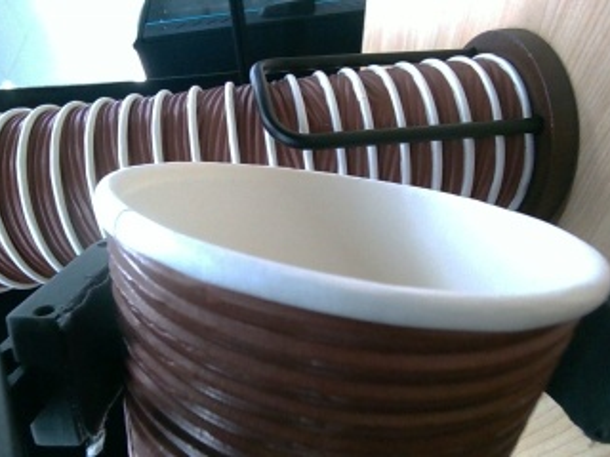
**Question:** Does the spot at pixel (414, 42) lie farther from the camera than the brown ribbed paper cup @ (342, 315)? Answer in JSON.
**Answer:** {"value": true}

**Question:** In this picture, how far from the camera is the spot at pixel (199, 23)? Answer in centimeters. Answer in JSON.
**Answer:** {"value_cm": 139.8}

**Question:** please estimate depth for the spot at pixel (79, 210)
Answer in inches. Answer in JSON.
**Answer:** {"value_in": 6.6}

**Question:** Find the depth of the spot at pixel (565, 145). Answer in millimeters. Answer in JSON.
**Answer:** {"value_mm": 173}

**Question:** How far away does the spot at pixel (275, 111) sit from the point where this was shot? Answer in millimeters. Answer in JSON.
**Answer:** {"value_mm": 176}

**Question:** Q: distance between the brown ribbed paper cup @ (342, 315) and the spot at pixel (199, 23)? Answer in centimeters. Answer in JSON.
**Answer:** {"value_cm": 157.2}

